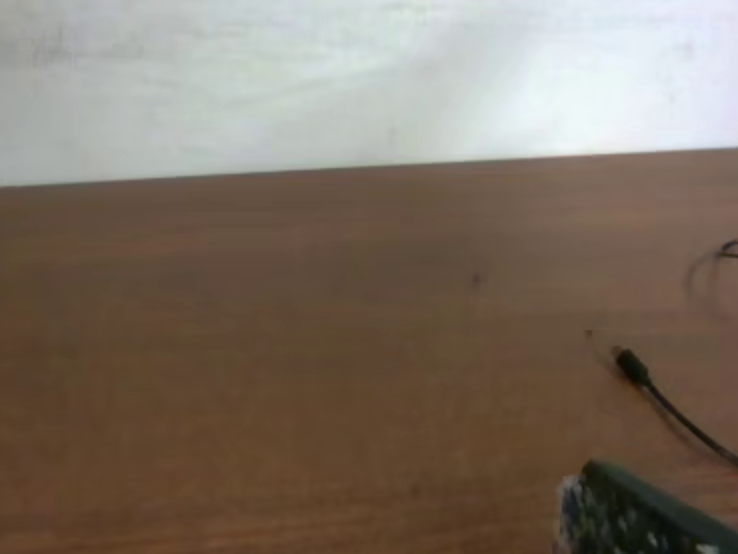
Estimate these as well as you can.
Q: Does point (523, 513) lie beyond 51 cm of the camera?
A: nope
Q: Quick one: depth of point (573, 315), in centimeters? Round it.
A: About 43 cm from the camera.
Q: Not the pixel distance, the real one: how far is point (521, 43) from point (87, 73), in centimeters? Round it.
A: 39 cm or so.
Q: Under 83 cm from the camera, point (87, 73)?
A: yep
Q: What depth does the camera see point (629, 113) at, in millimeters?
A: Maybe 654 mm.
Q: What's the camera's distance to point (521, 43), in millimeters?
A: The camera is 599 mm from point (521, 43).
